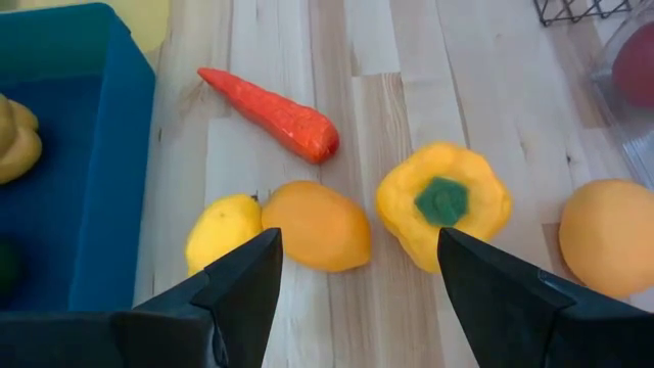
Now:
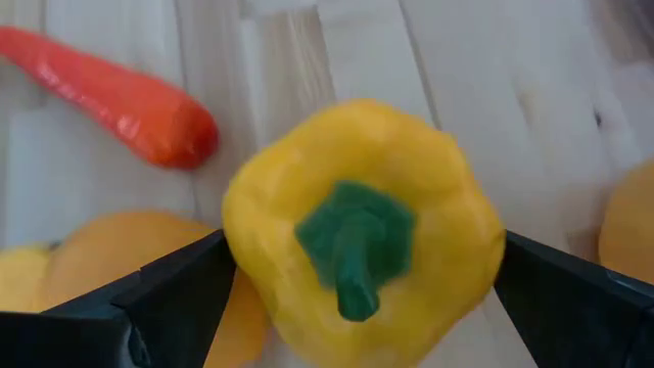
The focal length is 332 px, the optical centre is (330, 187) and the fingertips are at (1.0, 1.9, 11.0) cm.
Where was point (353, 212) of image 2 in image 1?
[441, 190]
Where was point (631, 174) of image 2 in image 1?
[580, 189]
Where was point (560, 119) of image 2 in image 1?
[545, 156]
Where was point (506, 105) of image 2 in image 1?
[512, 145]
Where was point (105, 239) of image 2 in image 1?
[300, 194]
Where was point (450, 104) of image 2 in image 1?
[478, 141]
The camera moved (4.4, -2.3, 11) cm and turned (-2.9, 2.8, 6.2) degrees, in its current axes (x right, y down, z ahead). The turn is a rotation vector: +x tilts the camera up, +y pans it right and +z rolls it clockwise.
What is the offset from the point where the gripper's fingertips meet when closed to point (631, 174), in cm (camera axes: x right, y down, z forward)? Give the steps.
Match in image 1: (580, 189)
Lens distortion: small
Corrected for the turn = (580, 189) rotated by (2.9, -2.8, -6.2) degrees = (554, 147)
Disparity in x = 554 - 631 = -77 px
Pixels from centre = 554 - 330 = 224 px
Depth = (focal length * move right - pixels from centre * move ahead) / disparity = (332 * 4.4 - 224 * 11) / (-77) = (1460.8 - 2464) / (-77) = -1003.2 / (-77) = 13.0 cm
Right of the camera = (x - centre x) * depth / focal length = (631 - 330) * 13.0 / 332 = 11.8 cm
Down from the camera = (y - centre y) * depth / focal length = (174 - 187) * 13.0 / 332 = -0.5 cm
From the fingertips = (right, down, depth) - fingertips = (11.8, -0.5, 13.0) - (1.0, 1.9, 11.0) = (10.8, -2.4, 2.0) cm
If I closed now, would that point be between the fingertips? no
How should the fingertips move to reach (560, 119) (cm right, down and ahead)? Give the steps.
Match in image 1: (545, 156)
Lens distortion: small
Corrected for the turn = (545, 156) rotated by (2.9, -2.8, -6.2) degrees = (519, 118)
Disparity in x = 519 - 560 = -41 px
Pixels from centre = 519 - 330 = 189 px
Depth = (focal length * move right - pixels from centre * move ahead) / disparity = (332 * 4.4 - 189 * 11) / (-41) = (1460.8 - 2079) / (-41) = -618.2 / (-41) = 15.1 cm
Right of the camera ≈ 10.6 cm
Down from the camera ≈ -3.2 cm
From the fingertips = (right, down, depth) - fingertips = (10.6, -3.2, 15.1) - (1.0, 1.9, 11.0) = (9.6, -5.1, 4.1) cm
If I closed now, would that point be between the fingertips? no
